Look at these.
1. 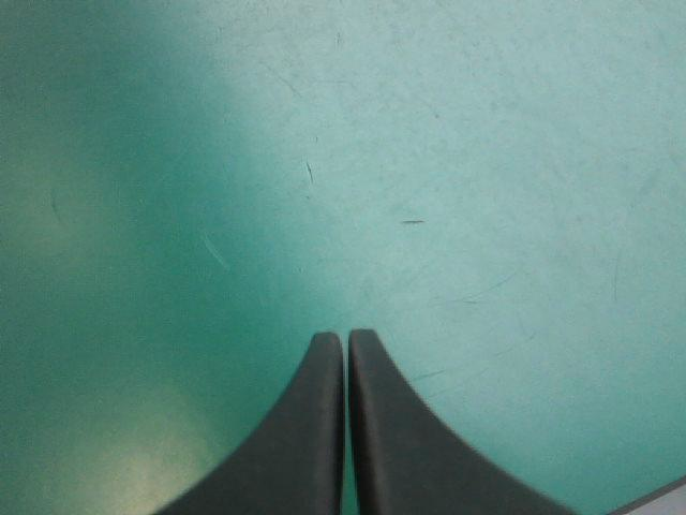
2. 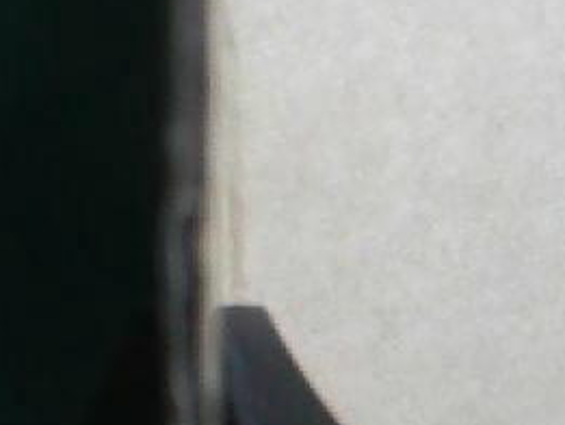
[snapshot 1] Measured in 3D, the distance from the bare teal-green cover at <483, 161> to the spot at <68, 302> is 18.8 centimetres.
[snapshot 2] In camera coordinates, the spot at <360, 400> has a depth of 17.8 centimetres.
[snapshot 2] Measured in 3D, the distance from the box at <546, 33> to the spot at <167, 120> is 6.8 centimetres.
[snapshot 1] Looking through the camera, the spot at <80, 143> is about 24.6 centimetres away.
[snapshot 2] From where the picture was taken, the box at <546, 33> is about 17.5 centimetres away.
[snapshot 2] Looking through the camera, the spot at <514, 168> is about 18.0 centimetres away.
